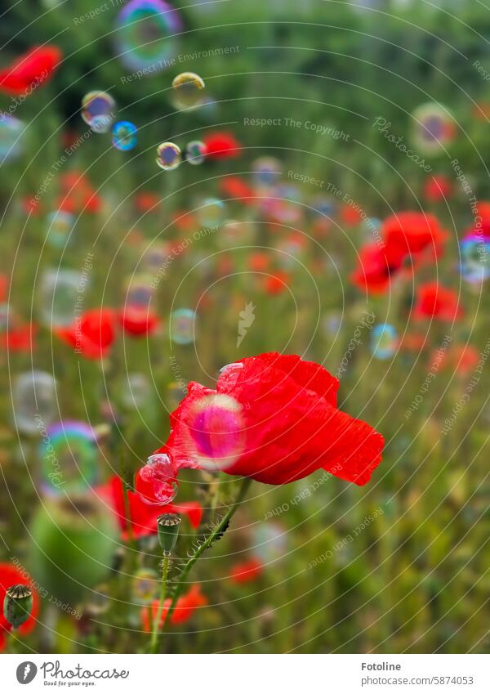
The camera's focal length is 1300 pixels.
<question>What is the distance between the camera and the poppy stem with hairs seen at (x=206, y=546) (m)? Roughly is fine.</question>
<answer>0.41</answer>
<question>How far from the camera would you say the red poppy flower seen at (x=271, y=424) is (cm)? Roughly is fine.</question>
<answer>44</answer>
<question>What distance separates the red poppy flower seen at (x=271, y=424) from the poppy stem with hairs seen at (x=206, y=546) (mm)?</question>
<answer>50</answer>
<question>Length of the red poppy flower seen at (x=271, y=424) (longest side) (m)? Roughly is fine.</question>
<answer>0.07</answer>
